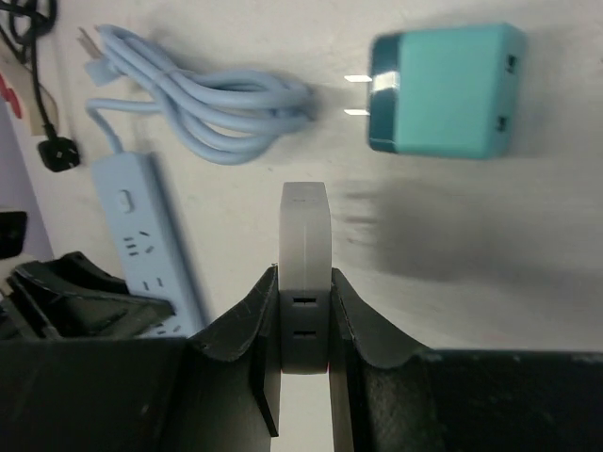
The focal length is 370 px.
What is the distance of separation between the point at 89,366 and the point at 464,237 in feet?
0.53

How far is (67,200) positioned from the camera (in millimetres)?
559

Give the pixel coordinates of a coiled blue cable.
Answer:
(208,107)

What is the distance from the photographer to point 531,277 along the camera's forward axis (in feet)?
0.50

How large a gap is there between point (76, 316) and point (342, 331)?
0.30m

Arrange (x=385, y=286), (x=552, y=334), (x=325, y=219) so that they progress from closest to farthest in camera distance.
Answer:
(x=325, y=219) < (x=552, y=334) < (x=385, y=286)

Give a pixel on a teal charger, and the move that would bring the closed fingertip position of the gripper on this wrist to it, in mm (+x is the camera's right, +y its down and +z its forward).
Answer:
(443, 89), offset (47, -66, -25)

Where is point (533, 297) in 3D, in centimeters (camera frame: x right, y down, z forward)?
(9.3, 2.7, 15.2)

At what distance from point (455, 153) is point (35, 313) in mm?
329

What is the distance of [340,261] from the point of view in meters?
0.22

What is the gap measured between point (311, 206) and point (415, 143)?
0.05 m

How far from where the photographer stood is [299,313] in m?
0.11

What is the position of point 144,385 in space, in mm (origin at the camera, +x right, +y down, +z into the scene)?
(-14, 13, 32)

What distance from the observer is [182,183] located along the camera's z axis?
1.028 feet

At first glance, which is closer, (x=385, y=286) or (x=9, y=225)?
(x=385, y=286)

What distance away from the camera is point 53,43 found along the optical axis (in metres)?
0.44

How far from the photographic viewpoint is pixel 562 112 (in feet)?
0.43

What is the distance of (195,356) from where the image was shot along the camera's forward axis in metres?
0.03

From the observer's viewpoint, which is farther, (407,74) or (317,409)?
(317,409)
